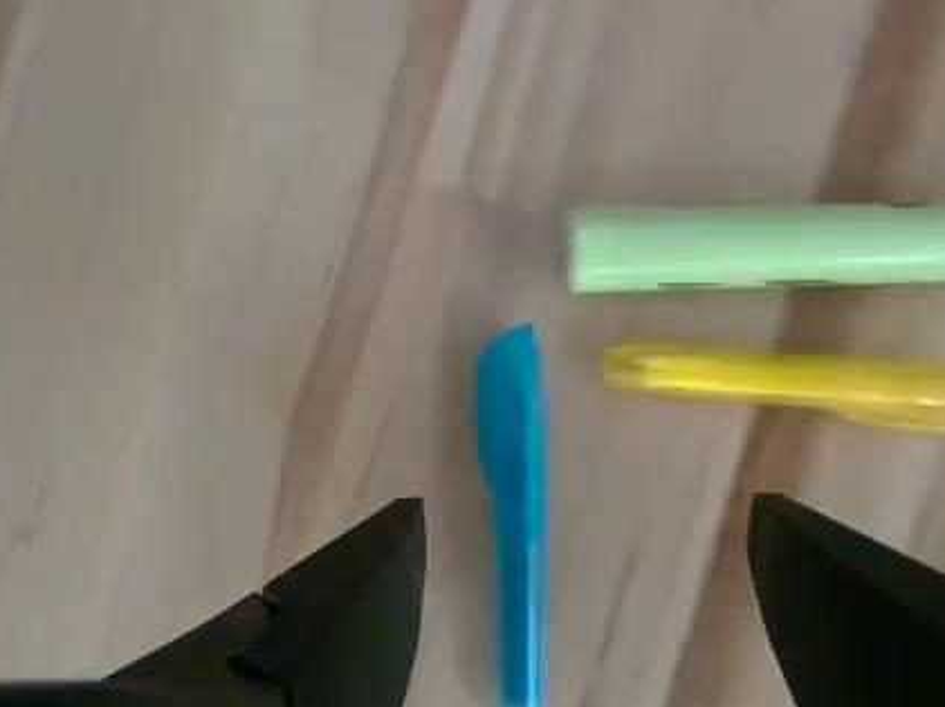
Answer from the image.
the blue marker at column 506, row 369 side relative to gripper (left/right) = left
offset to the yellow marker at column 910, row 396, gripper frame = 7.2 cm to the right, 0.2 cm up, 5.2 cm forward
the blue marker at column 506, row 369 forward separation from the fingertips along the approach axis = 5.6 cm
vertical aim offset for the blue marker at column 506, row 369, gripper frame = 0.7 cm up
